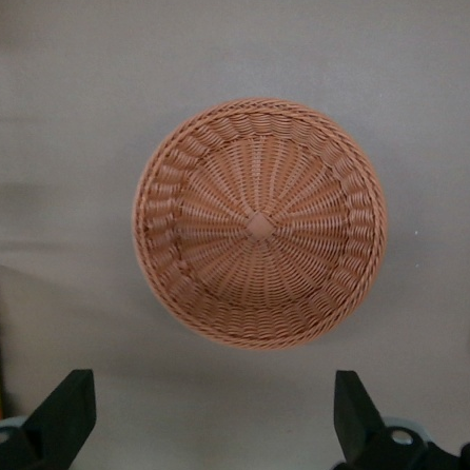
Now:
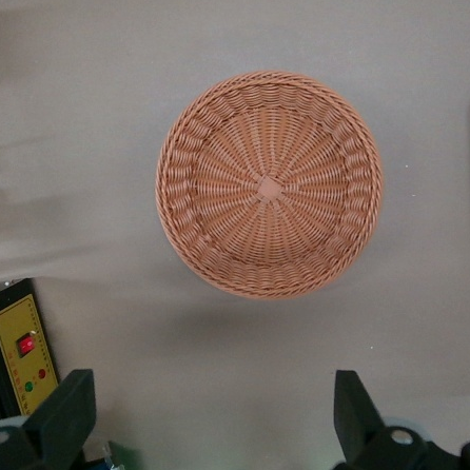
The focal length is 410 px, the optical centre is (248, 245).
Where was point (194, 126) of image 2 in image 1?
[190, 144]
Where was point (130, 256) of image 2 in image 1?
[98, 264]
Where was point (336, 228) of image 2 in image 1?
[325, 283]
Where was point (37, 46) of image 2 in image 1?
[38, 19]
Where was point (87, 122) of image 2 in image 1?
[78, 113]
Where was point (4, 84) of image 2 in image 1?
out of view
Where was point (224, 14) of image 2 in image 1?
[250, 25]
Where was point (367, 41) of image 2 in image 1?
[401, 87]
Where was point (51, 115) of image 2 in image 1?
[40, 96]
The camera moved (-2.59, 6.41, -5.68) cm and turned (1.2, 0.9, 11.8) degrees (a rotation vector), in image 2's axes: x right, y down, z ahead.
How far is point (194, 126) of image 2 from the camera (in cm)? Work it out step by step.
Same point in image 1: (190, 144)
Lens distortion: small
With the camera's turn undone = (190, 144) rotated by (-1.2, -0.9, -11.8) degrees = (165, 167)
Parallax in y = 167 - 126 = 41 px
Pixels from centre = 167 - 245 = -78 px
Depth = (focal length * move down - pixels from centre * move ahead) / parallax = (410 * 6.41 - (-78) * (-5.68)) / 41 = (2628.1 - 443.04) / 41 = 2185.06 / 41 = 53.3 cm
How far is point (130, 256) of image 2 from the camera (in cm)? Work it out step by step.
Same point in image 1: (98, 264)
Lens distortion: small
With the camera's turn undone = (98, 264) rotated by (-1.2, -0.9, -11.8) degrees = (98, 304)
Parallax in y = 304 - 256 = 48 px
Pixels from centre = 304 - 245 = 59 px
Depth = (focal length * move down - pixels from centre * move ahead) / parallax = (410 * 6.41 - 59 * (-5.68)) / 48 = (2628.1 - (-335.12)) / 48 = 2963.22 / 48 = 61.7 cm
